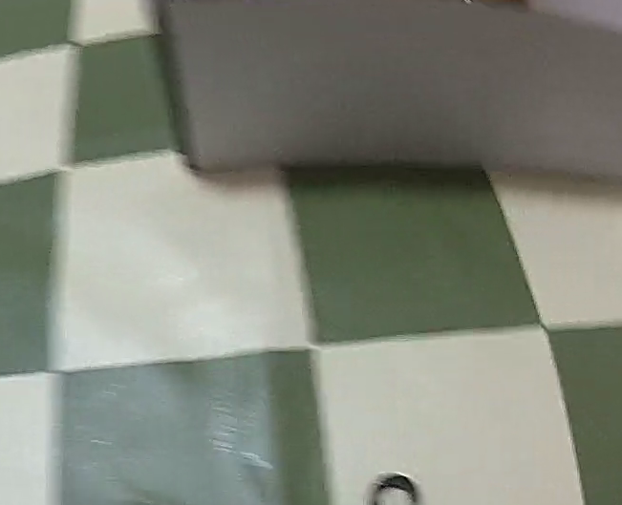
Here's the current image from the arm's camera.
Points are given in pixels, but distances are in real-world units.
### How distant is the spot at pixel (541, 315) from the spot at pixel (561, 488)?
5.3 centimeters

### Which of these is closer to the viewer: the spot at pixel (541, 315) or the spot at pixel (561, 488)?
the spot at pixel (561, 488)

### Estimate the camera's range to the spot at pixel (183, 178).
19.3 centimeters

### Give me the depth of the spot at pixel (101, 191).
18.9 centimeters

